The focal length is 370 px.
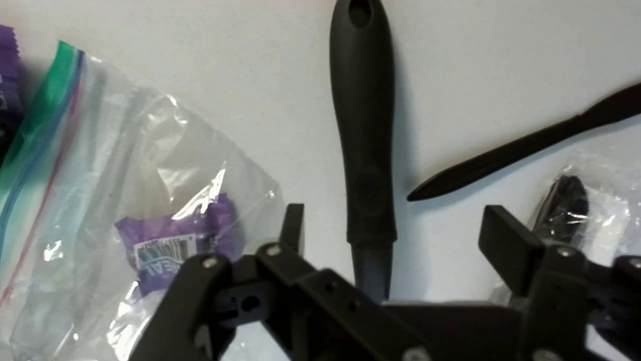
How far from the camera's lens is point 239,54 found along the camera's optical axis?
17.7 cm

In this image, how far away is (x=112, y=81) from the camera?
17.8 centimetres

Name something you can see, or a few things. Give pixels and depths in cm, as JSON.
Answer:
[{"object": "zip bag", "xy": [95, 210], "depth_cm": 19.3}, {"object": "spoon", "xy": [368, 145], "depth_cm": 16.4}]

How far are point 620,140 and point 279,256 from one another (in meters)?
0.192

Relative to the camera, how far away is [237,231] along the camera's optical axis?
0.643ft

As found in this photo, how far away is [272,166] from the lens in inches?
7.54

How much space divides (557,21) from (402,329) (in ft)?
0.581

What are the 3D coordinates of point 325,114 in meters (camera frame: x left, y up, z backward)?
(-0.001, 0.034, -0.185)

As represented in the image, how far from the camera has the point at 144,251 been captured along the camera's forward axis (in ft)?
0.593

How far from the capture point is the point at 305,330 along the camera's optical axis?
100mm

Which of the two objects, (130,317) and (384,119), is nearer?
(384,119)

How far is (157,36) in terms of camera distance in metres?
0.174

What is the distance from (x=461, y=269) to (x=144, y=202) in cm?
17.8

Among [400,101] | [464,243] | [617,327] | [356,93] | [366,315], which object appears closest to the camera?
[366,315]

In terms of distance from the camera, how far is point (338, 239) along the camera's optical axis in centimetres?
20.4

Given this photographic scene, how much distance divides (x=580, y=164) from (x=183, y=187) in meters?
0.209

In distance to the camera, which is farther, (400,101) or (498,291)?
(498,291)

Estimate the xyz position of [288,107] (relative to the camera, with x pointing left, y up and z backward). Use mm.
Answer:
(17, 37, -184)
